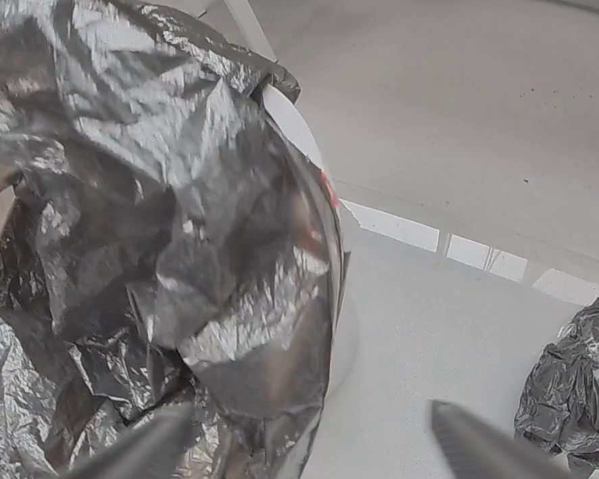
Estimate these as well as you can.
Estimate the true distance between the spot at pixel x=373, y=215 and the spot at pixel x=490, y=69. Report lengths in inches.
Estimated: 10.9 inches.
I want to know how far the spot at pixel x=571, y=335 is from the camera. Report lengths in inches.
9.8 inches or so.
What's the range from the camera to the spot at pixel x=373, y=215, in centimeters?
39.1 centimeters.
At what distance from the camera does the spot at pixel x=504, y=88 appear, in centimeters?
It's about 40.1 centimeters away.
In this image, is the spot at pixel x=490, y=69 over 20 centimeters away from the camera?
yes
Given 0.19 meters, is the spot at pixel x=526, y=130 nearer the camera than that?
no
